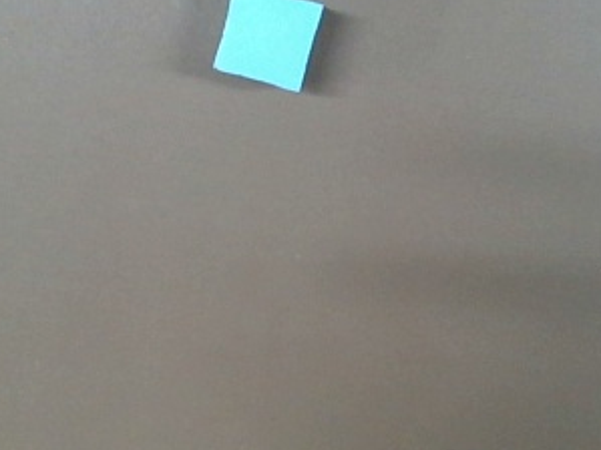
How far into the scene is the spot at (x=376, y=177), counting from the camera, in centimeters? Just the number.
59.0
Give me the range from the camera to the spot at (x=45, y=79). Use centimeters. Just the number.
57.1
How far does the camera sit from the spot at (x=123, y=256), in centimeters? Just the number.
60.5
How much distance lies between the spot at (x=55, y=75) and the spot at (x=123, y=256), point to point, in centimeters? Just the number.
14.7
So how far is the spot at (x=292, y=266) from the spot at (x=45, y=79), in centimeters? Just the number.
23.5
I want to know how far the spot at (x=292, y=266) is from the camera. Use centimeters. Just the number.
60.7
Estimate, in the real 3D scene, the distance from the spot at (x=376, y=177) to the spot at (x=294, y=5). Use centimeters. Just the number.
15.2
